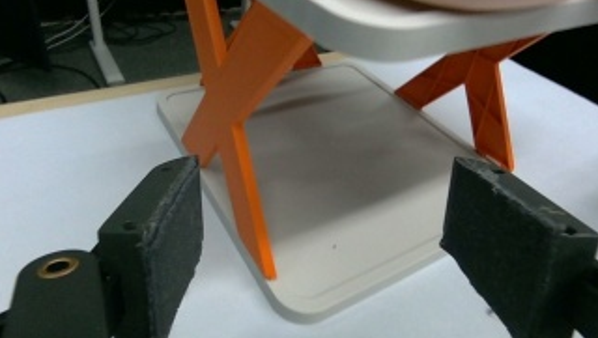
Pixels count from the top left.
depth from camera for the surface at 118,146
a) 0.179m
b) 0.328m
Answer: b
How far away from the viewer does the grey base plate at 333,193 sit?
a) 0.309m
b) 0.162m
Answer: a
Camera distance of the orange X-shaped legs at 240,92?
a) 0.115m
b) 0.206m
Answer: b
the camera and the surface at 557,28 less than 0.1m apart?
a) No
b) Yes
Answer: a
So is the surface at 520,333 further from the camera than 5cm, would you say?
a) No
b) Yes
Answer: b
